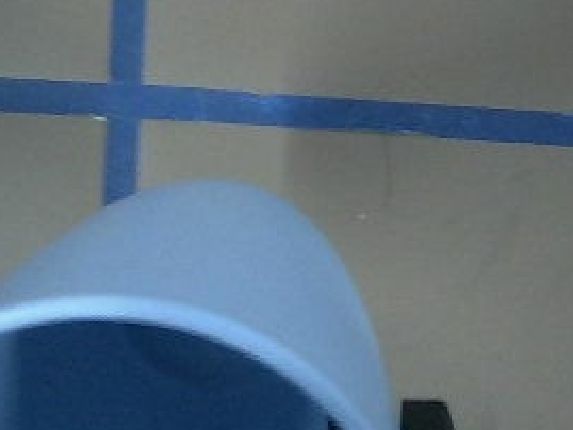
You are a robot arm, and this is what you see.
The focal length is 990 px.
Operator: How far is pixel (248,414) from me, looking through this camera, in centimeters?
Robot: 21.3cm
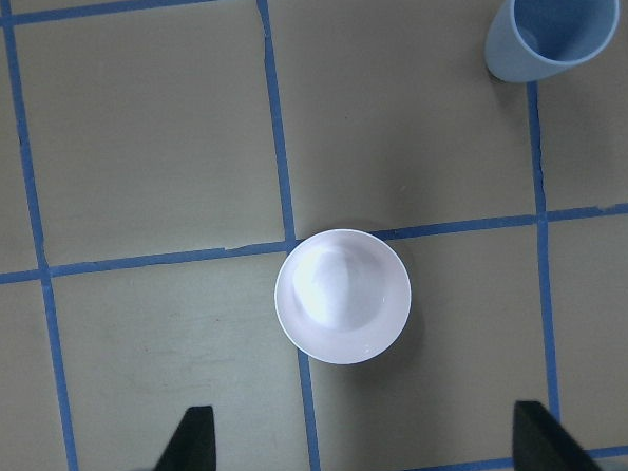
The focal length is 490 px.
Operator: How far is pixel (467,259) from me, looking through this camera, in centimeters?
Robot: 46.6cm
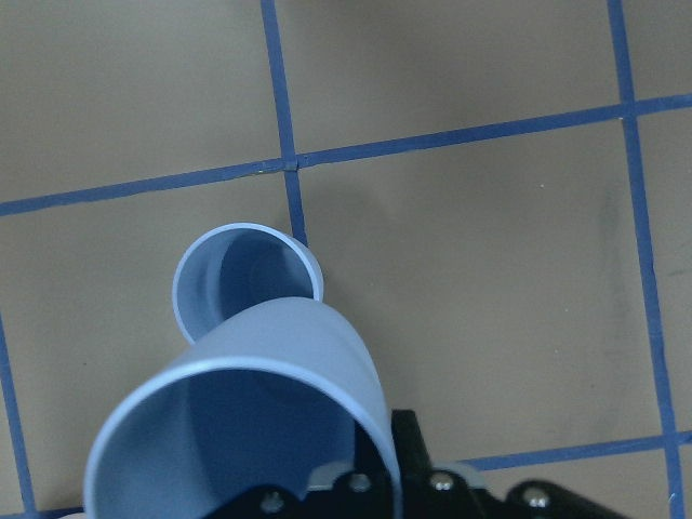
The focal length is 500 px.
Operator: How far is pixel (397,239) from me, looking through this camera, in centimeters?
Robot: 35.8cm
